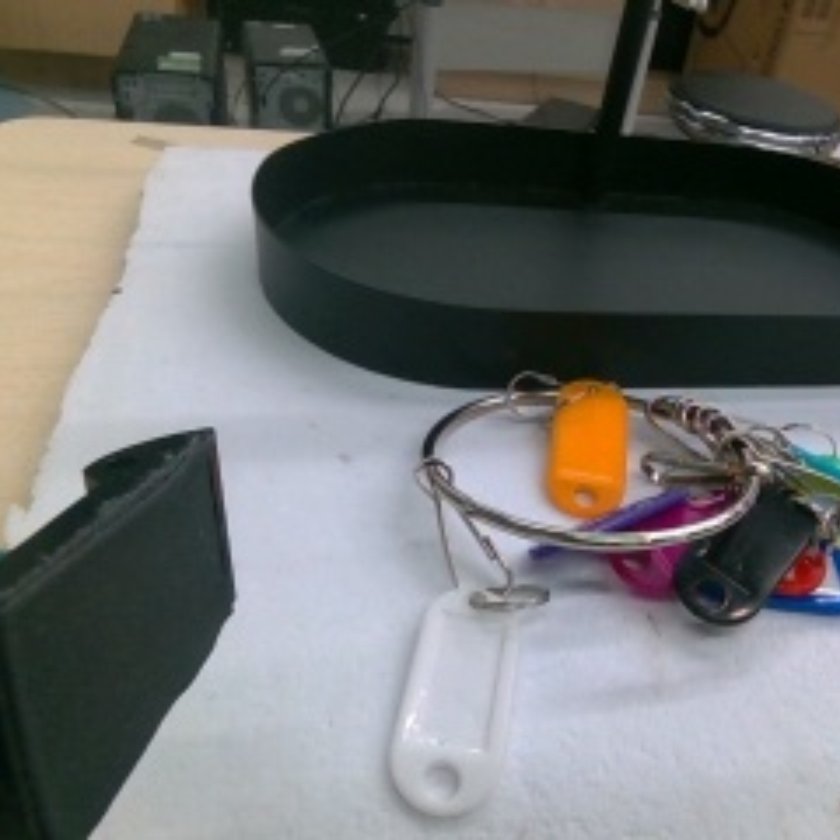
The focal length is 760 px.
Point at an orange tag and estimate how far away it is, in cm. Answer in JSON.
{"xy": [582, 467], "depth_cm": 21.2}
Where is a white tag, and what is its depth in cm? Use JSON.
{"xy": [449, 740], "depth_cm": 15.2}
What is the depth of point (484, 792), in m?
0.145
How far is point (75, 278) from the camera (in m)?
0.291
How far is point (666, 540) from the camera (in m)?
0.165
